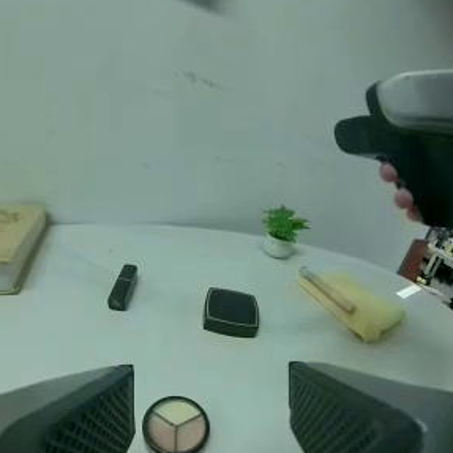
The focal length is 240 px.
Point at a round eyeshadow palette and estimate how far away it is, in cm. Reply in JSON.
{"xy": [175, 423], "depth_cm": 15.2}
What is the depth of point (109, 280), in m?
0.313
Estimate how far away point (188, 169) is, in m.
0.499
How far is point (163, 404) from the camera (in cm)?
16.3
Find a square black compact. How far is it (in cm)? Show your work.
Position in the image: (231, 311)
Edge pixels: (203, 307), (258, 318)
Apparent size = √((258 - 203)² + (318 - 307)²) = 56 px
Actual size ≈ 6.6 cm
Distance = focal length · actual size / apparent size = 240 · 6.6 / 56 = 28.3 cm
